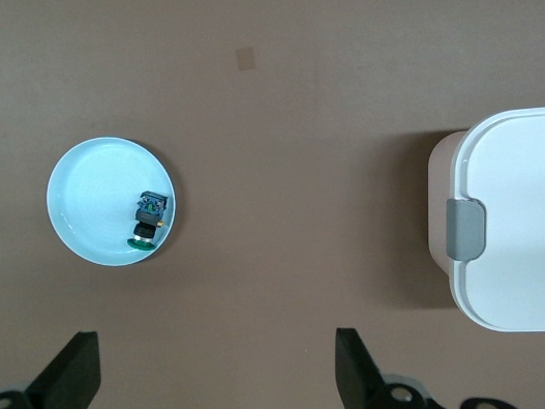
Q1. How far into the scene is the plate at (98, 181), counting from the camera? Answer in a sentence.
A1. The depth of the plate at (98, 181) is 57.7 cm.

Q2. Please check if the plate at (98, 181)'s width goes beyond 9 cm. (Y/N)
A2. Y

